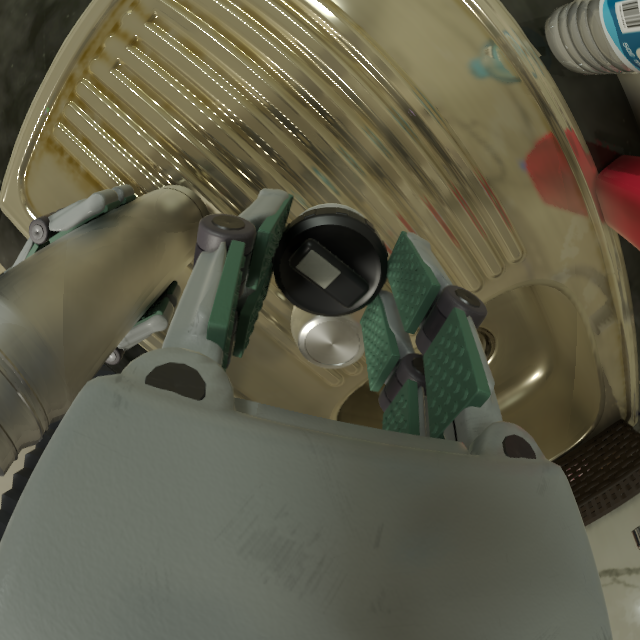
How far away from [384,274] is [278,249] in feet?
0.149

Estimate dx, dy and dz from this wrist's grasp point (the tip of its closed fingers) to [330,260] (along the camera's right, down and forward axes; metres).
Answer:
(0.000, -0.008, -0.002)

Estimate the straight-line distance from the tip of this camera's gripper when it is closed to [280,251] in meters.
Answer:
0.024

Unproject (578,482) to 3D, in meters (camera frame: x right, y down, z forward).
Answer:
(0.420, 0.264, 0.367)

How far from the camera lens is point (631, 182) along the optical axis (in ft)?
0.509

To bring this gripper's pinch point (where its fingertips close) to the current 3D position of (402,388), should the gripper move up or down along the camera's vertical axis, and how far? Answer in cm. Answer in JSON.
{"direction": "down", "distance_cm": 3.8}

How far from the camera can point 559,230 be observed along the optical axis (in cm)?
23.8

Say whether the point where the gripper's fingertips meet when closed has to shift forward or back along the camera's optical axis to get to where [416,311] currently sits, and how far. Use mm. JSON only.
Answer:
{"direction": "back", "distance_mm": 27}

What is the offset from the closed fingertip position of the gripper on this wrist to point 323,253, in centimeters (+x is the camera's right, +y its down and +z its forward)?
(-0.2, -1.1, -0.4)

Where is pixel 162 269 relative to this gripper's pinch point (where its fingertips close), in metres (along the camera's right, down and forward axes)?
(-0.096, -0.015, 0.047)

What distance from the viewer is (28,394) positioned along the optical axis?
79 mm

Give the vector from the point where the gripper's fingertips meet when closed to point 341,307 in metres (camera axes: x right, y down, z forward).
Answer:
(0.006, 0.009, 0.017)

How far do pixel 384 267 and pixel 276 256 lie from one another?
1.77 inches

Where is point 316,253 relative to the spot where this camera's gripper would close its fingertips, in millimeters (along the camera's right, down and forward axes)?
(-5, -11, -5)

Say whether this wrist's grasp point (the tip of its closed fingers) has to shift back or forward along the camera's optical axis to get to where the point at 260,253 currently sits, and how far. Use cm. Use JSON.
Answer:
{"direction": "back", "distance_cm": 3.7}

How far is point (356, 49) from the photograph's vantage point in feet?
0.571

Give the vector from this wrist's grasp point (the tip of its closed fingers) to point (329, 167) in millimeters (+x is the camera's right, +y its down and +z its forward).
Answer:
(3, -100, 99)

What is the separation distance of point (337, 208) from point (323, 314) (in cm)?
4.8

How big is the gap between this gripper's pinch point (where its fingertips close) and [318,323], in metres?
0.104

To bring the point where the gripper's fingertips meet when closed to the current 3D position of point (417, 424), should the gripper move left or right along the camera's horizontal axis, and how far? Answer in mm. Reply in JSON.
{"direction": "right", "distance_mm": 24}
